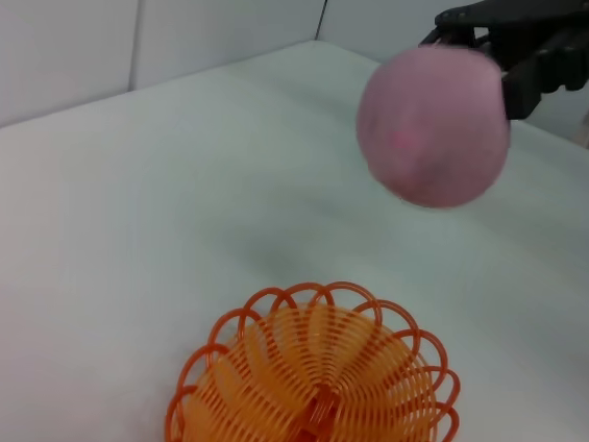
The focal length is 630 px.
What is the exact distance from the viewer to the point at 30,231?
1.318 feet

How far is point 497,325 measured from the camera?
17.23 inches

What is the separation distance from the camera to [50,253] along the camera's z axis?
38.9 centimetres

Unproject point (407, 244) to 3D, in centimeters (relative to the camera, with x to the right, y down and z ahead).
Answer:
(8.8, 1.8, 49.9)

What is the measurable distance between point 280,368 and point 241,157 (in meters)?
0.271

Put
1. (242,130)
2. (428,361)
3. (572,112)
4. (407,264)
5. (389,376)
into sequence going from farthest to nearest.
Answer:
1. (572,112)
2. (242,130)
3. (407,264)
4. (428,361)
5. (389,376)

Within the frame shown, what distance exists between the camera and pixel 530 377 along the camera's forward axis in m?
0.399

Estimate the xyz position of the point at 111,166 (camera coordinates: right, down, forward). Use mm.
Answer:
(-141, -42, 491)

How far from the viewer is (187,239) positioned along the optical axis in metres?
0.435

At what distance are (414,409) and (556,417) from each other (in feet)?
0.384

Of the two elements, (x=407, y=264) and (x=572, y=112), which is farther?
(x=572, y=112)

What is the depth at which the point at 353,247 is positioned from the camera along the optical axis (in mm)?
476

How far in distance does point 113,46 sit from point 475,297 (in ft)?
1.211

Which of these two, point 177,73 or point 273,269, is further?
point 177,73

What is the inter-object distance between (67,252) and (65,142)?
0.469ft

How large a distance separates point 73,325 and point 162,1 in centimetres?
35.2

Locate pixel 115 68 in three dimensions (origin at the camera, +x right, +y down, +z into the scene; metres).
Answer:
(-0.160, -0.137, 0.575)

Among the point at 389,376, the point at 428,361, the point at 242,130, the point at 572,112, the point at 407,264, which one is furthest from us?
the point at 572,112

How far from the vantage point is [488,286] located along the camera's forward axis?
0.476 metres

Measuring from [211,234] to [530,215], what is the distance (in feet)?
1.033

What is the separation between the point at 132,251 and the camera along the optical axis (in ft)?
1.345

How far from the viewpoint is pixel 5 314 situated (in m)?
0.340

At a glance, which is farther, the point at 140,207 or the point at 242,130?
the point at 242,130
